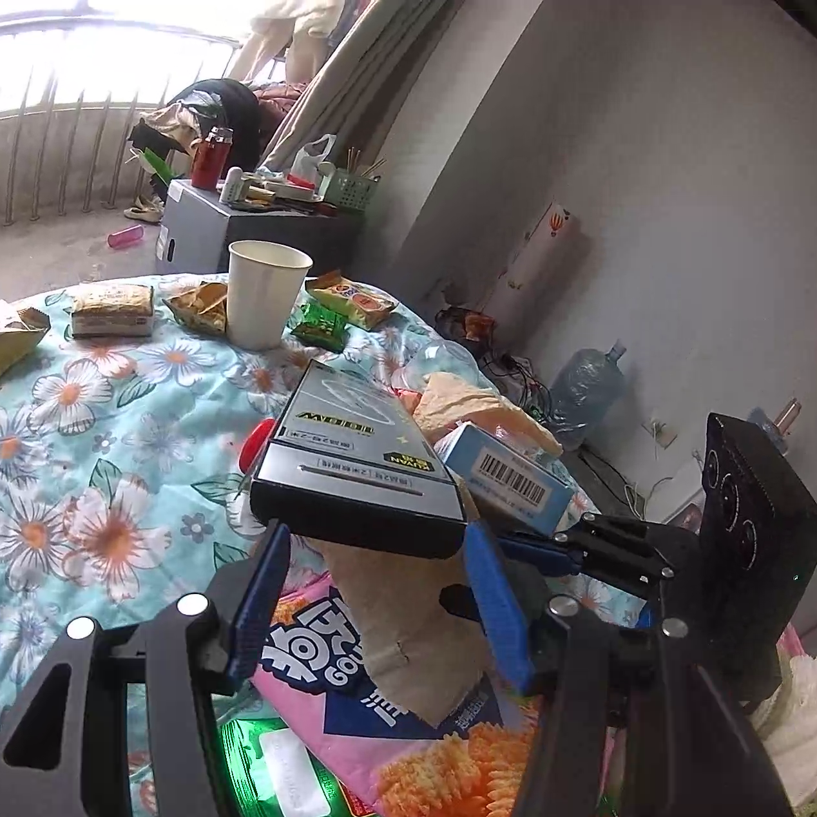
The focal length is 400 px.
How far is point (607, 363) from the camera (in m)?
1.37
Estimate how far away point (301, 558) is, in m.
0.22
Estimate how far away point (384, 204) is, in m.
1.26
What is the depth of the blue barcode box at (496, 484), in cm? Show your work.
True size ≈ 3.1 cm
Endpoints: (484, 505), (517, 452)
Apparent size = sqrt((517 - 484)^2 + (505 - 452)^2) = 62 px
Depth = focal length * true size / apparent size = 400 * 3.1 / 62 = 20.0 cm
